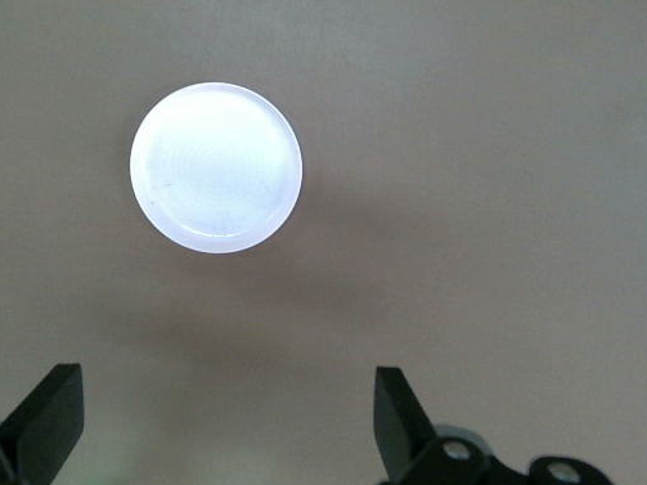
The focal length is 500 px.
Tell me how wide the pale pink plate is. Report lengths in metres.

0.186

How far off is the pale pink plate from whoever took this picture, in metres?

0.544

